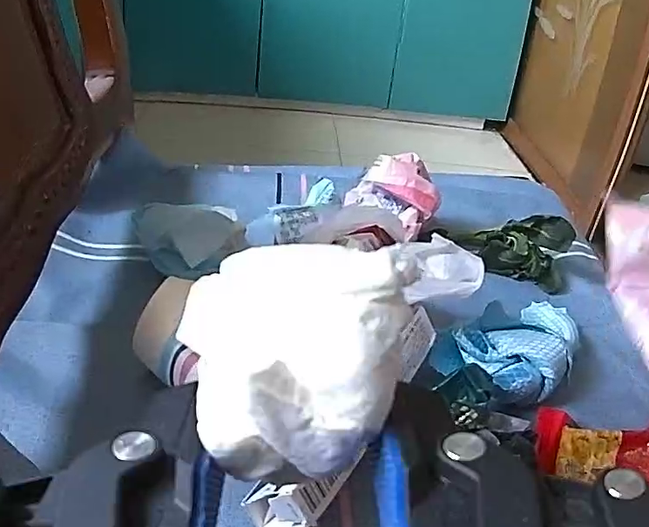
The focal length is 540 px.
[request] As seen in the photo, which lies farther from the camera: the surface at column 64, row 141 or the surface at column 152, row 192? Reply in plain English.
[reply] Depth comparison of the surface at column 64, row 141 and the surface at column 152, row 192: the farther is the surface at column 152, row 192.
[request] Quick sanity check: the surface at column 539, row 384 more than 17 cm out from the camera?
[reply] Yes.
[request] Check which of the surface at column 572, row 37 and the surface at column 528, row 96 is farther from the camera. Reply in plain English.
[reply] Between the surface at column 572, row 37 and the surface at column 528, row 96, the greater distance from the camera belongs to the surface at column 528, row 96.
